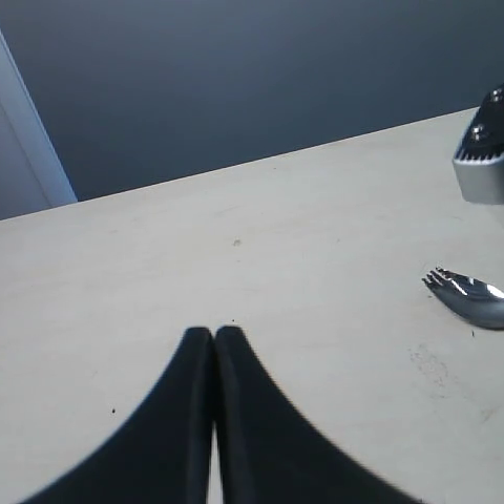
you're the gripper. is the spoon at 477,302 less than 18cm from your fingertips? no
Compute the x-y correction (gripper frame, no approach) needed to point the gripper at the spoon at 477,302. right: 19.1cm, down: 10.8cm
